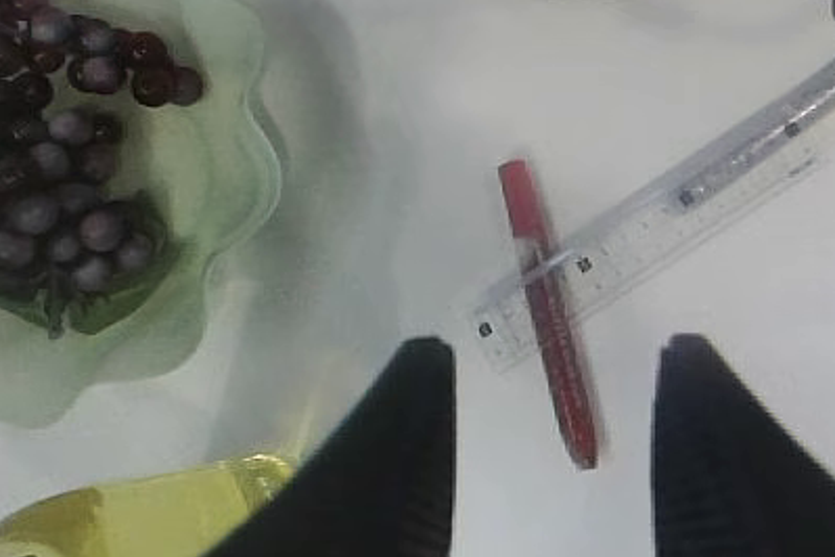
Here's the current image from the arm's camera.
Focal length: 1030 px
How far does the TCP still need to travel forward to reach the level of the red pen? (in centimetres) Just the number. -> 27.2
